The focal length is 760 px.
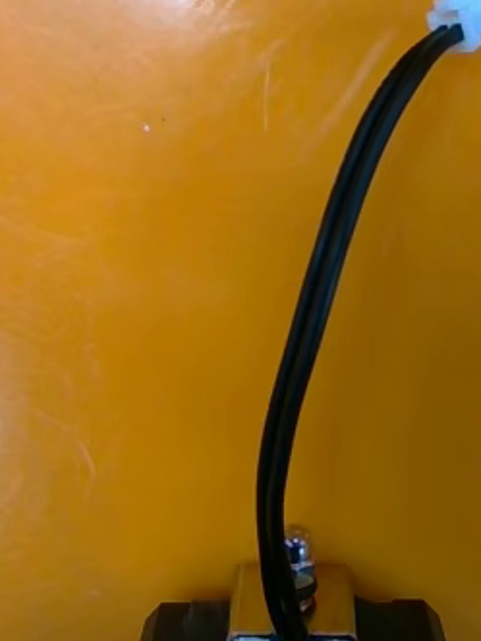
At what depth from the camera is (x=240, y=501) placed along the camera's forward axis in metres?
0.10

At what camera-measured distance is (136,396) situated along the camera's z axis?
96mm

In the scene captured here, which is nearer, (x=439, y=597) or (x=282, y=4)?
(x=282, y=4)

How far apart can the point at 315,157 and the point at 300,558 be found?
2.02 inches

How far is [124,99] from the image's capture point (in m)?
0.09

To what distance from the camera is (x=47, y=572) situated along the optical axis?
10.5 cm

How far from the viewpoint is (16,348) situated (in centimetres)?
9.5

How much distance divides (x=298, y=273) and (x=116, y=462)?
0.111 ft

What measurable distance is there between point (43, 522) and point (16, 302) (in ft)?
0.10

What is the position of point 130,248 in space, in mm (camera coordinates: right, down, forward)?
(-13, -9, 90)

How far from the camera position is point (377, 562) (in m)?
0.10

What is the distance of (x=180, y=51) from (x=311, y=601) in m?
0.07

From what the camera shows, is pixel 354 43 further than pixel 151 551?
No

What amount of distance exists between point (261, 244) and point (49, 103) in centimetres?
2.9

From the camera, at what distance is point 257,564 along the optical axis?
0.10m

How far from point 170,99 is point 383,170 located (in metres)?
0.03

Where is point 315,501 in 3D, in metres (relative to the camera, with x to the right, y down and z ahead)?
(0.010, 0.023, 0.099)

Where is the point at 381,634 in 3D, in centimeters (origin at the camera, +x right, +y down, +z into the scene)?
(1.7, 3.8, 9.3)

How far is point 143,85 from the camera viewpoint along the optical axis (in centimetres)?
8.4

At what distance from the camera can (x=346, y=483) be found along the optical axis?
0.322 ft
